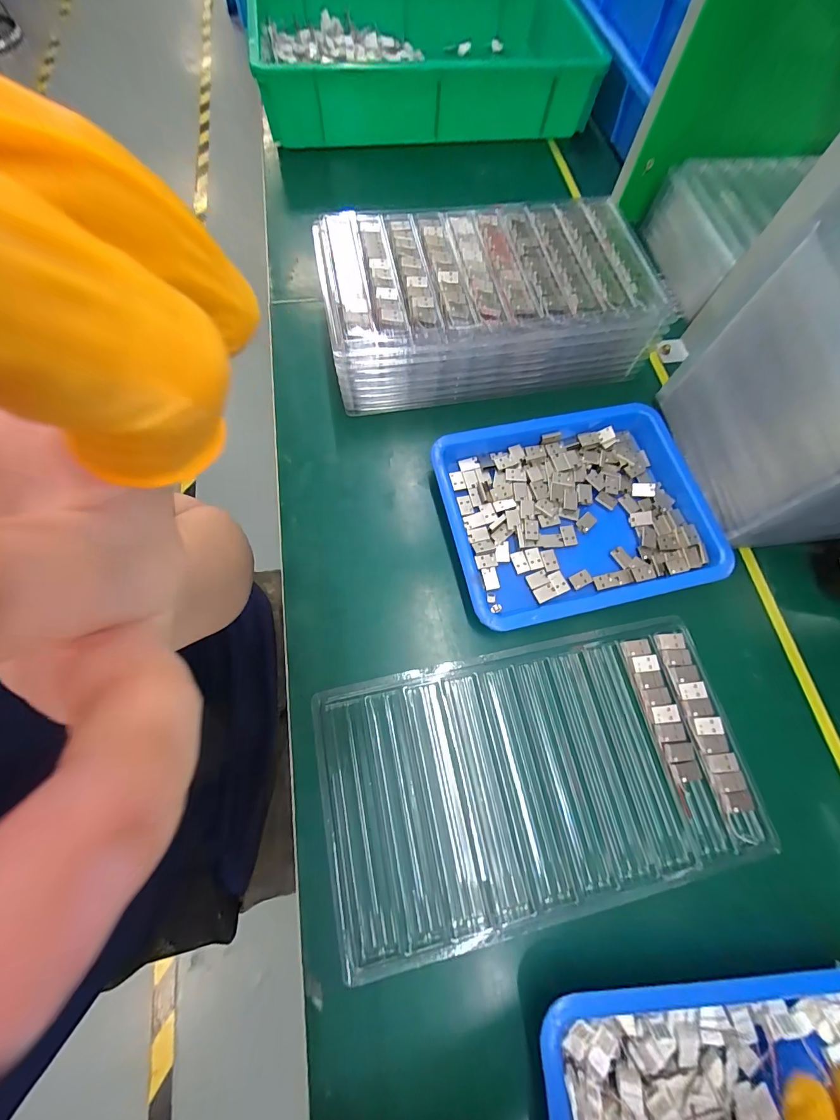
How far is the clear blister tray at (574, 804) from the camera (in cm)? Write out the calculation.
Edges: (325, 842), (725, 720)
True size ≈ 28.9 cm
Size in pixels = √((725 − 325)² + (842 − 720)²) = 418 px
Focal length ≈ 390 px
Distance = focal length × true size ÷ size in pixels = 390 × 28.9 ÷ 418 = 27.0 cm
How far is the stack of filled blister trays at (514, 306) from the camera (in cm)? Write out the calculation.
Edges: (325, 317), (656, 272)
True size ≈ 31.8 cm
Size in pixels = √((656 − 325)² + (317 − 272)²) = 334 px
Distance = focal length × true size ÷ size in pixels = 390 × 31.8 ÷ 334 = 37.1 cm
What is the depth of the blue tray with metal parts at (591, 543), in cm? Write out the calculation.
Edges: (452, 539), (695, 482)
True size ≈ 20.8 cm
Size in pixels = √((695 − 452)² + (539 − 482)²) = 250 px
Distance = focal length × true size ÷ size in pixels = 390 × 20.8 ÷ 250 = 32.4 cm
